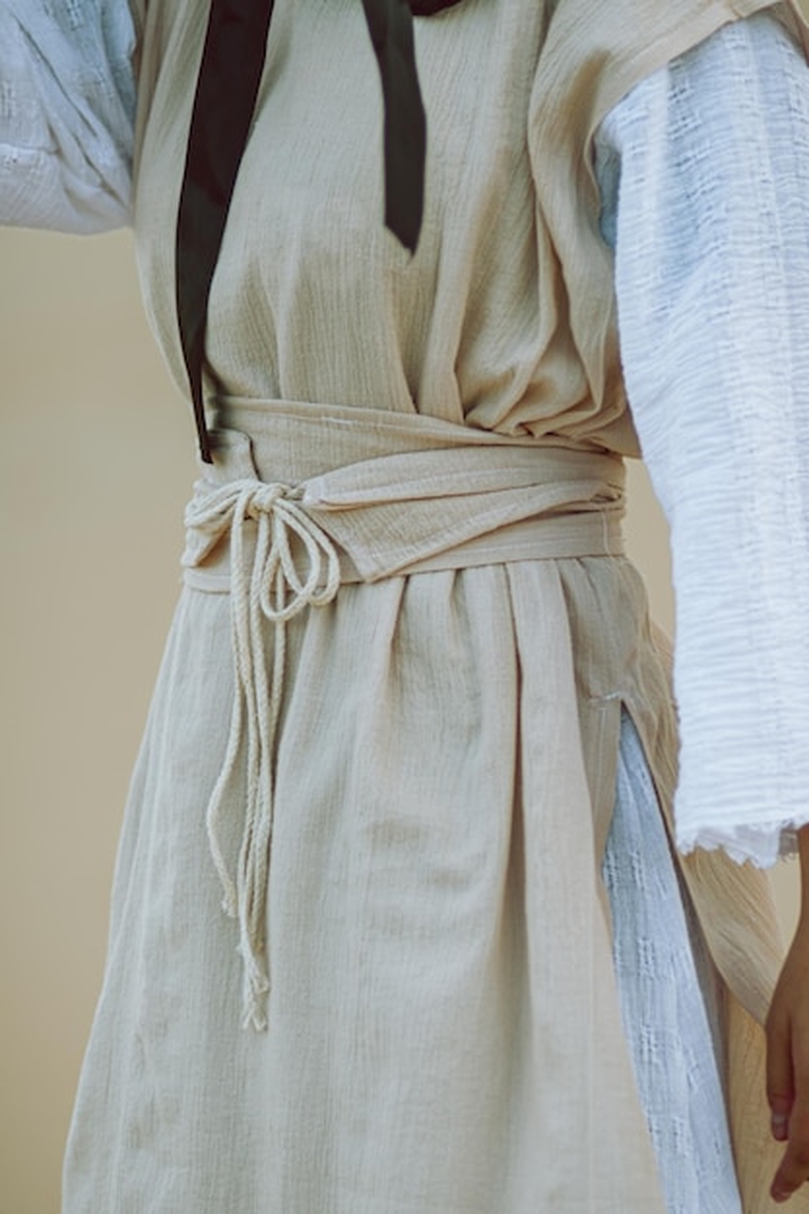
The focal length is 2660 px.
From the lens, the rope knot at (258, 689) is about 177 cm away.
